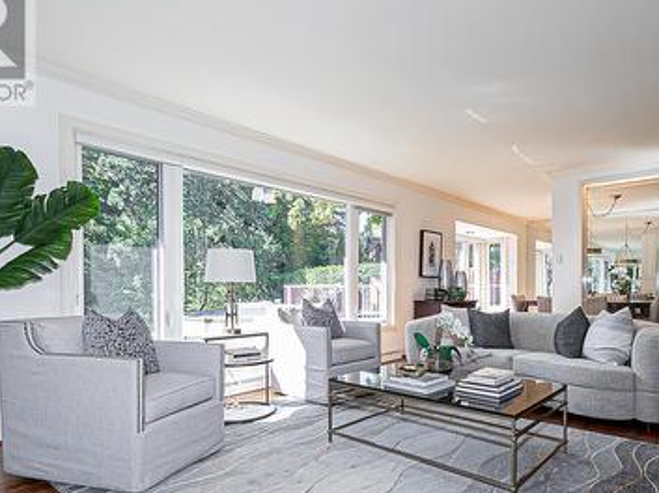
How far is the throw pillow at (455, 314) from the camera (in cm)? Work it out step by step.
Opposite edges: (438, 314), (469, 321)
Actual size ≈ 31.8 cm
Size in pixels = √((469 - 438)² + (321 - 314)²) = 32 px
Focal length ≈ 440 px
Depth = focal length · actual size / size in pixels = 440 · 31.8 / 32 = 437.2 cm
